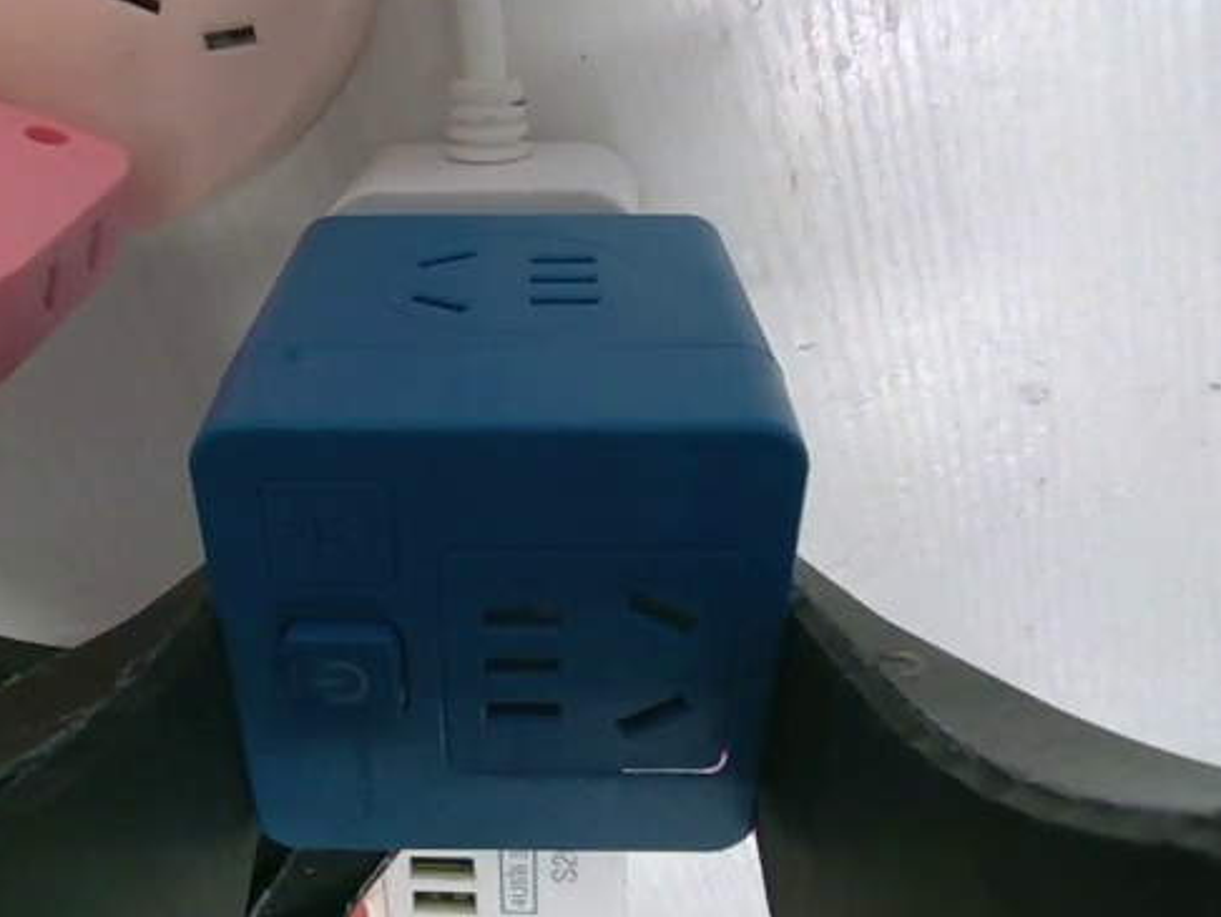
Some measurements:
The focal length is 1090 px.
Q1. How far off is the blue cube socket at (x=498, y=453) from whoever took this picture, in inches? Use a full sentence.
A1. The blue cube socket at (x=498, y=453) has a depth from the camera of 3.9 in.

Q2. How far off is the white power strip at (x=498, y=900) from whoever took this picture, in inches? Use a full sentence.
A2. The white power strip at (x=498, y=900) has a depth from the camera of 8.5 in.

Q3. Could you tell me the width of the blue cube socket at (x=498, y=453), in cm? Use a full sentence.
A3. The span of the blue cube socket at (x=498, y=453) from edge to edge is 5.7 cm.

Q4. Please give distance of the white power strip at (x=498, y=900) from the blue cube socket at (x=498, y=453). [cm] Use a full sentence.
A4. The segment joining the white power strip at (x=498, y=900) and the blue cube socket at (x=498, y=453) has a length of 15.0 cm.

